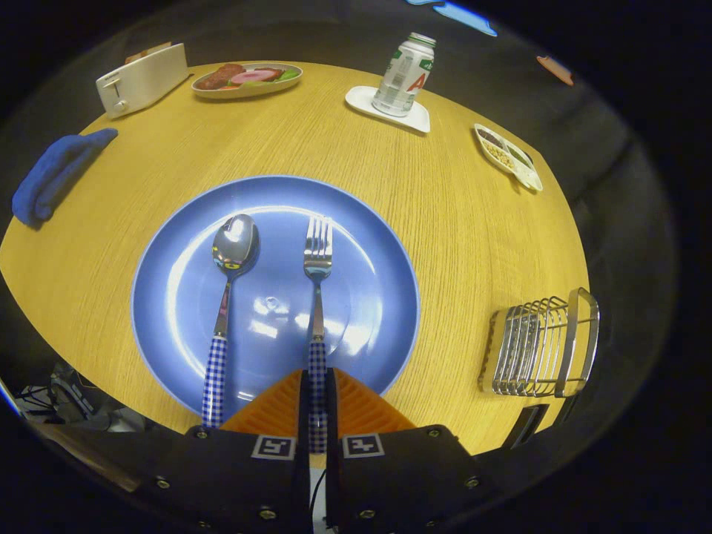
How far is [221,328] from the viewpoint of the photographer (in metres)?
0.132

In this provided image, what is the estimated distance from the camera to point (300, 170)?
22.3 cm

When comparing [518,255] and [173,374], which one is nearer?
[173,374]

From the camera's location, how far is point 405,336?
161mm

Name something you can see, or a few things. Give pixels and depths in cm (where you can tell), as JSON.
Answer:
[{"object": "small snack dish", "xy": [507, 157]}, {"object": "folded blue cloth", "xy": [58, 174]}, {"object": "fork", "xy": [318, 259], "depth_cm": 18.2}, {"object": "bottle", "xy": [406, 65]}, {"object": "round blue plate", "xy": [359, 245], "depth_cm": 19.5}, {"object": "spoon", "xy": [232, 252], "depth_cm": 15.3}]

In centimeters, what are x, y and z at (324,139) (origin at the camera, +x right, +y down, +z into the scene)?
(-3.1, -17.5, 25.2)

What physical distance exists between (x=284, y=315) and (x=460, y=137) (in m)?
0.436

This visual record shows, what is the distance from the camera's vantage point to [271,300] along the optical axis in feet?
0.538

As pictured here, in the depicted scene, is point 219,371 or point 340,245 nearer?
point 219,371

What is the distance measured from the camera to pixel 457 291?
0.717 ft

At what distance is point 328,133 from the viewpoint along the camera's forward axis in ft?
0.850

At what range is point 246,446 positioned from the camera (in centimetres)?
5.3

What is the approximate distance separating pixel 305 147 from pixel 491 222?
9.70 inches

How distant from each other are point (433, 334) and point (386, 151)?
0.795 ft

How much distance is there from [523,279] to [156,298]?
376mm

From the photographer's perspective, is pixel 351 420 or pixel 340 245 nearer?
pixel 351 420

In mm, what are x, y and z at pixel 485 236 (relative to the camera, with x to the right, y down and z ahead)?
(155, -42, 259)

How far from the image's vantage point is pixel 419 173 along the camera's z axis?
0.268m
